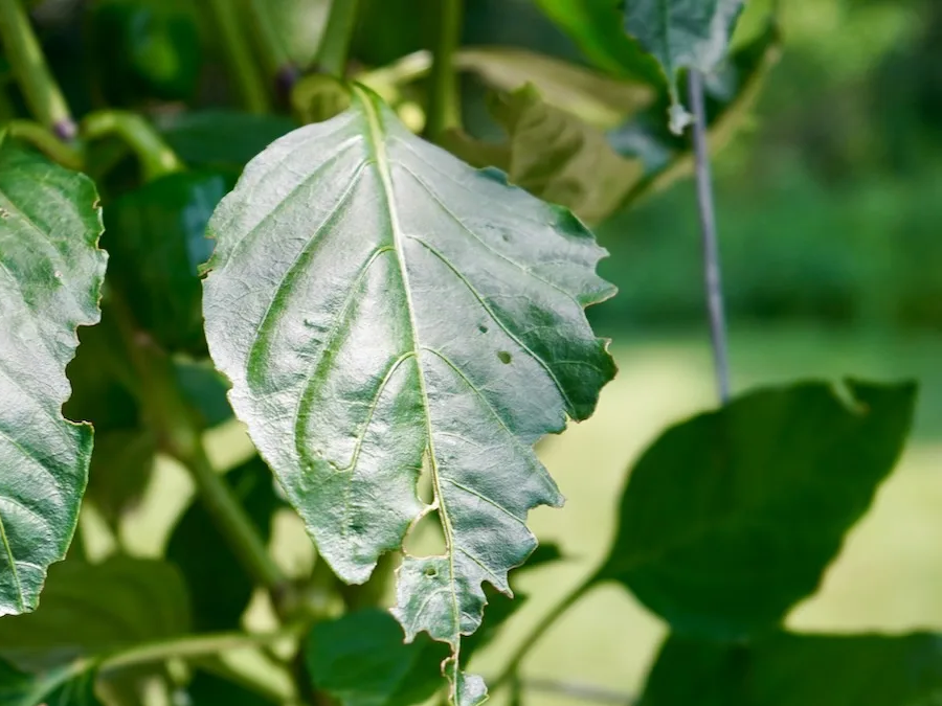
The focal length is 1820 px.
The green plant stem @ (133,139) sits deeper in the scene than the green leaf @ (406,353), by 7.5cm.
Measured from the camera, the thin gray metal rod @ (709,236) is 46.8cm away.
The z-distance from the camera to the spot at (583,370) is 35.4cm.
Ranking the spot at (824,651) and the spot at (365,334) by depth, the farther comes out as the spot at (824,651).
